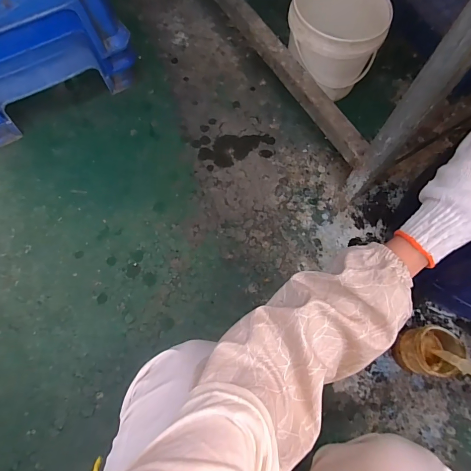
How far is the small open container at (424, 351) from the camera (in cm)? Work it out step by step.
Edge pixels: (391, 351), (467, 351)
Real size ≈ 14.2 cm
Size in pixels = 467 - 391 = 76 px
Focal length ≈ 340 px
Depth = focal length × real size / size in pixels = 340 × 14.2 / 76 = 63.5 cm
